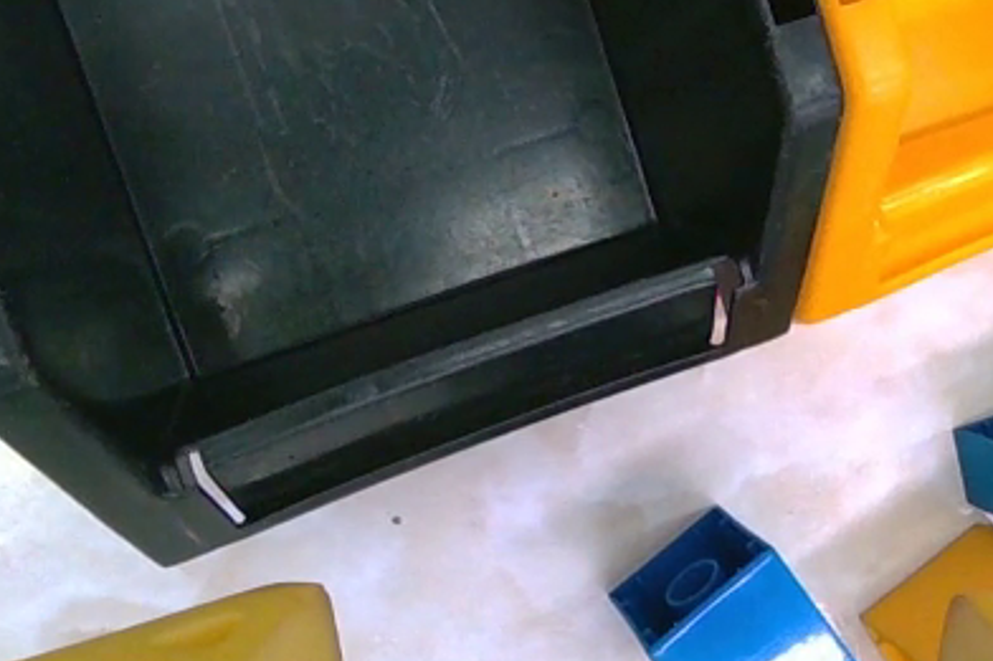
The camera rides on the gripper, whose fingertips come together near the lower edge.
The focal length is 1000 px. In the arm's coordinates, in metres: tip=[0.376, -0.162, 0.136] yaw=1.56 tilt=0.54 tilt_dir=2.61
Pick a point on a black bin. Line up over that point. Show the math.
Black bin: at (472, 396)
Going straight down, the gripper lands at: (474, 440)
Gap right in the picture ≈ -0.005 m
Gap up in the picture ≈ 0.013 m
Picture right, in the arm's axes = (cos(yaw), sin(yaw)) = (cos(1.56), sin(1.56)) = (0.011, 1.000)
Picture up, in the arm's axes = (-sin(yaw), cos(yaw)) = (-1.000, 0.011)
Move = gap right × picture right + gap up × picture up = -0.005 × (0.011, 1.000) + 0.013 × (-1.000, 0.011) = (-0.013, -0.005) m
Goal = tip + move = (0.376, -0.162) + (-0.013, -0.005) = (0.363, -0.167) m
Length of the move = √((-0.013)² + (-0.005)²) = 0.014 m
Lined up before moving (within 0.02 m)? 0.014 < 0.02, so yes
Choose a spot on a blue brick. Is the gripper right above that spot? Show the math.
Blue brick: at (746, 649)
Going straight down, the gripper lands at: (474, 440)
Gap right in the picture ≈ 0.048 m
Gap up in the picture ≈ -0.038 m
Picture right, in the arm's axes = (cos(yaw), sin(yaw)) = (cos(1.56), sin(1.56)) = (0.011, 1.000)
Picture up, in the arm's axes = (-sin(yaw), cos(yaw)) = (-1.000, 0.011)
Move = gap right × picture right + gap up × picture up = 0.048 × (0.011, 1.000) + (-0.038) × (-1.000, 0.011) = (0.039, 0.048) m
Goal = tip + move = (0.376, -0.162) + (0.039, 0.048) = (0.415, -0.114) m
Length of the move = √(0.039² + 0.048²) = 0.062 m
Lined up (within 0.02 m)? 0.062 ≥ 0.02, so no
